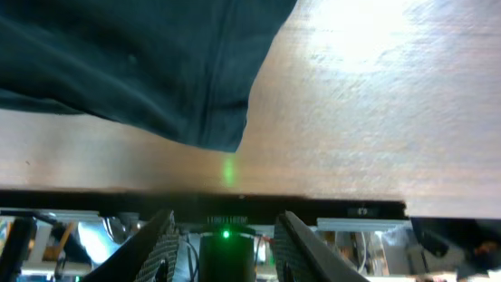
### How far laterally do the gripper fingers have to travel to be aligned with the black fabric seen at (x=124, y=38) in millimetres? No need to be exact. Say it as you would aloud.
forty-five millimetres to the left

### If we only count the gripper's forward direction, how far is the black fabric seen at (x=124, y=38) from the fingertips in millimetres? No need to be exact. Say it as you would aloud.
fifty-nine millimetres

